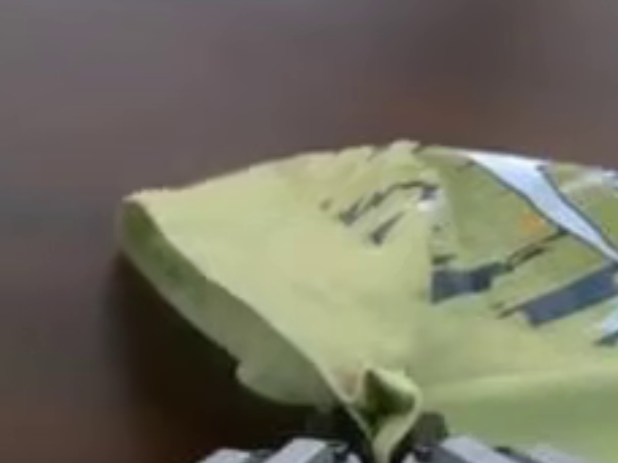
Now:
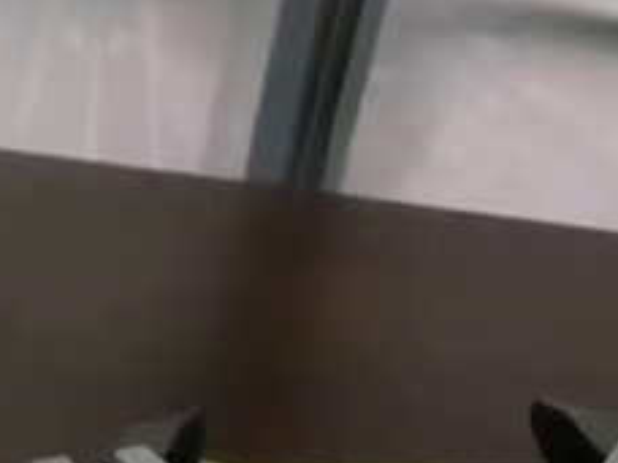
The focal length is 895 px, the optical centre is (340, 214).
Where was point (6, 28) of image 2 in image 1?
out of view
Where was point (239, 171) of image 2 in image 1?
out of view
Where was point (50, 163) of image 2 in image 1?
out of view
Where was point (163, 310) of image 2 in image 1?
out of view
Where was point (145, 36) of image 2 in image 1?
out of view
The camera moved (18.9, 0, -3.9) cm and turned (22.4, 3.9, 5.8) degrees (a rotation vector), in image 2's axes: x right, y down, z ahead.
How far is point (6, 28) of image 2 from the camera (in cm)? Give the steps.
In image 1: out of view, so can't triangulate
Depth ~ 78.6 cm
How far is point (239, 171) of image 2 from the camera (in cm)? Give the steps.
In image 1: out of view, so can't triangulate
Depth ~ 89.5 cm
